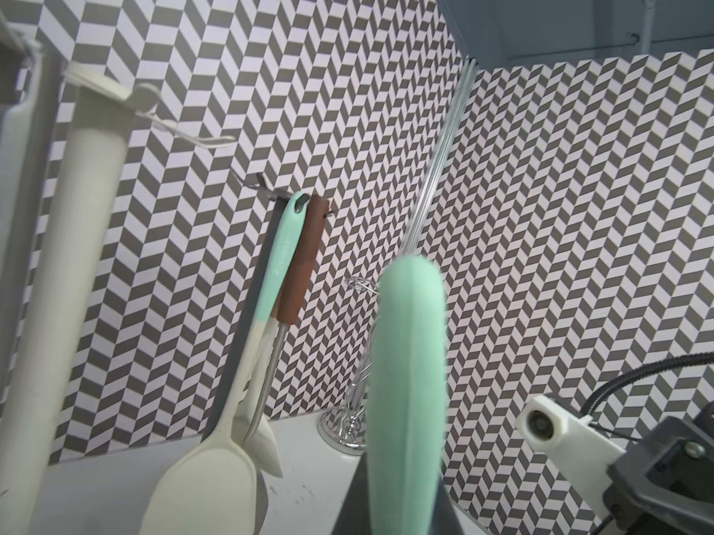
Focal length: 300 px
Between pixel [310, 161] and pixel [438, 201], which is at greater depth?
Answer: Pixel [438, 201] is more distant.
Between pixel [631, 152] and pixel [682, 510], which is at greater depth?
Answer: Pixel [631, 152] is more distant.
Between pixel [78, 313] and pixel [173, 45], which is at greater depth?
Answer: Pixel [173, 45] is more distant.
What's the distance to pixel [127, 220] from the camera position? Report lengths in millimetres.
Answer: Estimated at 412 mm.
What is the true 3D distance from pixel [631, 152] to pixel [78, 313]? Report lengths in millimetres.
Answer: Close to 811 mm.
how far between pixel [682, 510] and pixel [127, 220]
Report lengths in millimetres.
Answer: Close to 549 mm.
